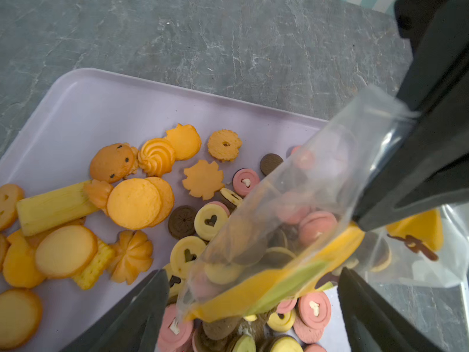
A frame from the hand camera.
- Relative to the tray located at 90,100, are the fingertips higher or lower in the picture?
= lower
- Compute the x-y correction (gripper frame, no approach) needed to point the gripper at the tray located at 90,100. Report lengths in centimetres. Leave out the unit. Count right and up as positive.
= [-20.0, 5.0]
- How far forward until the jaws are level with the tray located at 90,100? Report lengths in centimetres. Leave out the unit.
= 19.0
